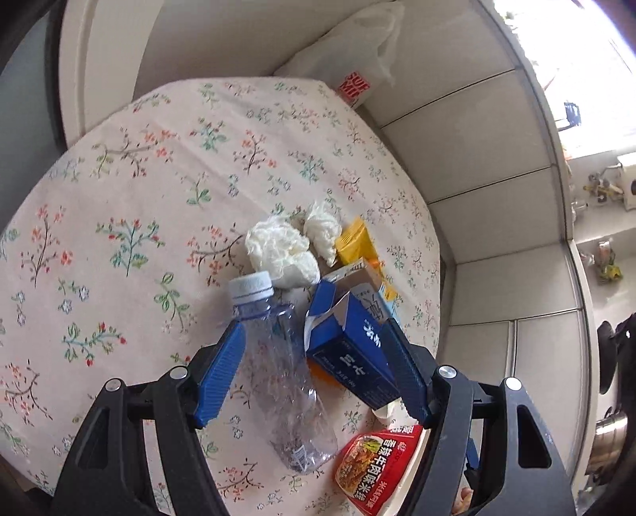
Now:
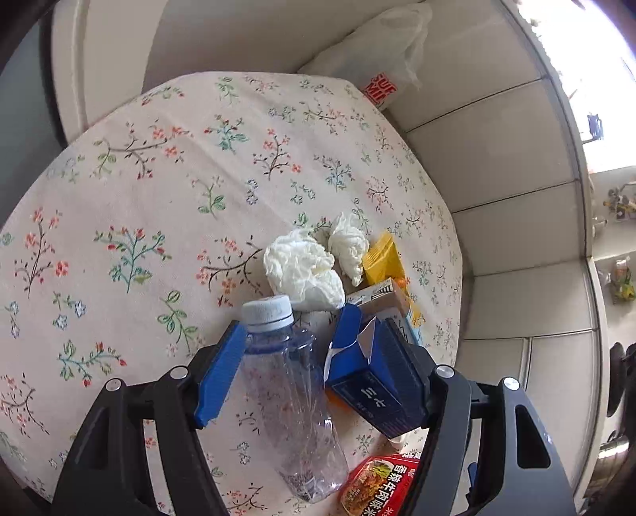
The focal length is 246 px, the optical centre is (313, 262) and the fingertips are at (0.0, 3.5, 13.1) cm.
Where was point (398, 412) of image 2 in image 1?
[378, 379]
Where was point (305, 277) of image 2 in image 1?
[283, 257]
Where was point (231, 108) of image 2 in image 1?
[213, 112]
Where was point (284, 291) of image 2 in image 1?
[264, 268]
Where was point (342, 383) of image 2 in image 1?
[321, 351]
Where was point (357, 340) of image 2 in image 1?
[333, 311]
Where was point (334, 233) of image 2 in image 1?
[308, 219]
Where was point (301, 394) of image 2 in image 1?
[286, 367]
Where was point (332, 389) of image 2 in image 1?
[313, 358]
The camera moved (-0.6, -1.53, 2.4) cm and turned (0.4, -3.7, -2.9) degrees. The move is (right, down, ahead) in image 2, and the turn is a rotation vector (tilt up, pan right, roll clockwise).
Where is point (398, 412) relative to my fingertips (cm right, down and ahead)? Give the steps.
Same point in image 1: (378, 379)
Lens distortion: too large to triangulate
Estimated depth ≈ 16.9 cm
Right of the camera ≈ 7.1 cm
Down from the camera ≈ 12.6 cm
Offset = (right, down, depth) − fingertips = (7.1, 12.6, 16.9) − (0.0, 3.5, 13.1) = (7.1, 9.1, 3.8) cm
If I closed now, would that point be between the fingertips? no
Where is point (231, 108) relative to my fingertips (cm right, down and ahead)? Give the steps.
Same point in image 1: (213, 112)
Lens distortion: too large to triangulate
Estimated depth ≈ 18.9 cm
Right of the camera ≈ -7.6 cm
Down from the camera ≈ -14.5 cm
Offset = (right, down, depth) − fingertips = (-7.6, -14.5, 18.9) − (0.0, 3.5, 13.1) = (-7.6, -18.0, 5.8) cm
If I closed now, would that point be between the fingertips? no
